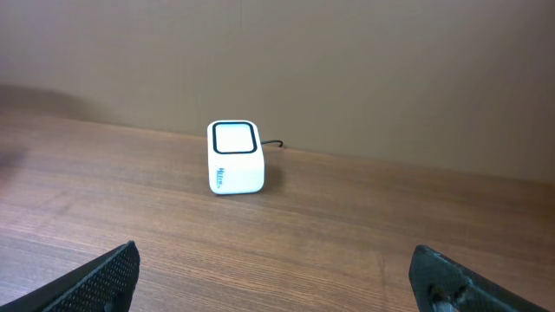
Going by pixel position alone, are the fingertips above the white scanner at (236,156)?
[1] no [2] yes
1
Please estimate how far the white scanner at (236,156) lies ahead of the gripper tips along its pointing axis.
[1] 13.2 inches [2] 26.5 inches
1
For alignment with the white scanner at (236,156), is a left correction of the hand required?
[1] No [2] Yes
2
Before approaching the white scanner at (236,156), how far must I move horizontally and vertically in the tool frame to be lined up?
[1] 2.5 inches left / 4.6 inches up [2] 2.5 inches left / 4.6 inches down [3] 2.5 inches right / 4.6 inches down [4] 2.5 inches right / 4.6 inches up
2
